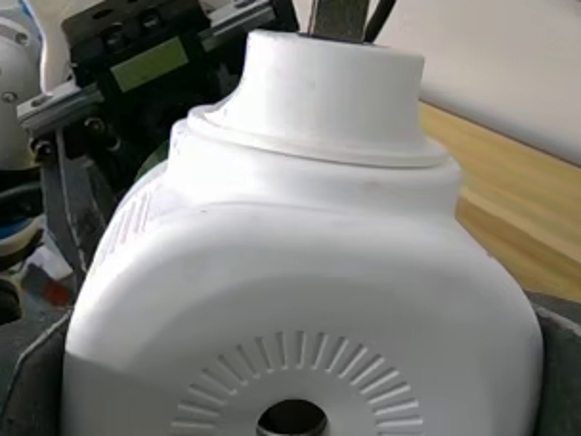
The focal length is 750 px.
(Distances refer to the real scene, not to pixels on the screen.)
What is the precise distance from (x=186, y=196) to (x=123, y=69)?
0.373 ft

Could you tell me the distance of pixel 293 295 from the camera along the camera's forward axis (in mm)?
80

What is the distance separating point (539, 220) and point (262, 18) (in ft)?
1.042

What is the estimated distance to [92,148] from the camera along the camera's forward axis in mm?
197

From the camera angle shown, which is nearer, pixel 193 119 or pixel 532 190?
pixel 193 119

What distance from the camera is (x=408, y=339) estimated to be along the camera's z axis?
8.2 cm

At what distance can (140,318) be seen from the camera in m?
0.079

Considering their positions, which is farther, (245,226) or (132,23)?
(132,23)

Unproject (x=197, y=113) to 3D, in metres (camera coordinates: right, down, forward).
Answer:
(-0.012, -0.013, 0.095)

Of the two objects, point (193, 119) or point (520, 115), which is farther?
point (520, 115)

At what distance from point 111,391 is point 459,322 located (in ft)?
0.127

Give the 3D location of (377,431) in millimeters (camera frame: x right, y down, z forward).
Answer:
(10, 24, 87)

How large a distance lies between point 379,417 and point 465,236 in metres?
0.023

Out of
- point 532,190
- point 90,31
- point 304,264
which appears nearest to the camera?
point 304,264

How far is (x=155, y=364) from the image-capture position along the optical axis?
8.1cm

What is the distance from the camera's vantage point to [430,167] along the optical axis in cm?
8.9

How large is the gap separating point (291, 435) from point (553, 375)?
0.102ft

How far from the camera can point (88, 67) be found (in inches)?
7.45

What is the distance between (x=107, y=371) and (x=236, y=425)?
1.6 centimetres

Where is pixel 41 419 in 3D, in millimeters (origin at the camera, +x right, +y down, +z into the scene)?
(-27, 22, 79)

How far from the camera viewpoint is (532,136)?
505 mm

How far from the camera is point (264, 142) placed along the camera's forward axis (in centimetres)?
8.5

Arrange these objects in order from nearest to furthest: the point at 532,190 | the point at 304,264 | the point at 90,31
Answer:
the point at 304,264 < the point at 90,31 < the point at 532,190
